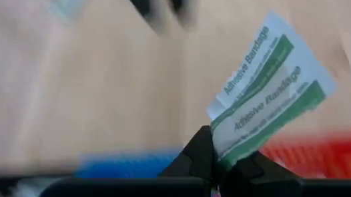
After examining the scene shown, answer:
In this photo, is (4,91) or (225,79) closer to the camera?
(225,79)

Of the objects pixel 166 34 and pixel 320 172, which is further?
pixel 166 34

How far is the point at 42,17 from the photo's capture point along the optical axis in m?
0.408

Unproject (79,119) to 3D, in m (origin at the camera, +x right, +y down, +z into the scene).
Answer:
(-0.126, 0.028, 0.293)

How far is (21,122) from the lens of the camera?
1.038 feet

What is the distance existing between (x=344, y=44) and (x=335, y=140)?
14.9cm

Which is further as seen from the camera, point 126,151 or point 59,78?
point 59,78

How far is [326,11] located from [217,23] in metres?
0.141

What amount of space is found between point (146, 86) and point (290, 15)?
0.213 m

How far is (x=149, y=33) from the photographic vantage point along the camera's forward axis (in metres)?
0.326

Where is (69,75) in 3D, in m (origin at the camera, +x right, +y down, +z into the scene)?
(-0.158, -0.034, 0.332)

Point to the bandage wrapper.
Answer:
[267, 89]

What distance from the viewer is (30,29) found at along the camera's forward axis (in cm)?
40.2

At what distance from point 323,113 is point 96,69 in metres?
0.295

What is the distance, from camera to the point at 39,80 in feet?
1.123

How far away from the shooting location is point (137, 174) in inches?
7.40

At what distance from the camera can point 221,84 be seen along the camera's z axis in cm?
26.2

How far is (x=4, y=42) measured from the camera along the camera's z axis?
405mm
